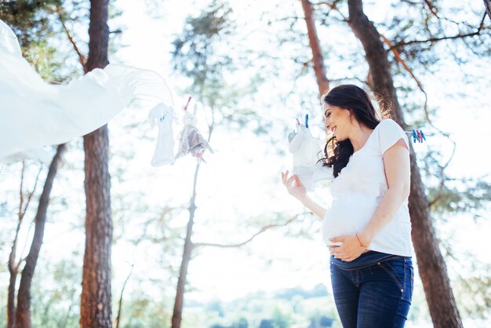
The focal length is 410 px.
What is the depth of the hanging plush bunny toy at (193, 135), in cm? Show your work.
Edge pixels: (186, 110), (186, 155)
True size ≈ 22.7 cm
Size in the image = 155 − 110 = 45 px
Distance from the camera = focal length × true size / size in the image = 410 × 22.7 / 45 = 206.8 cm
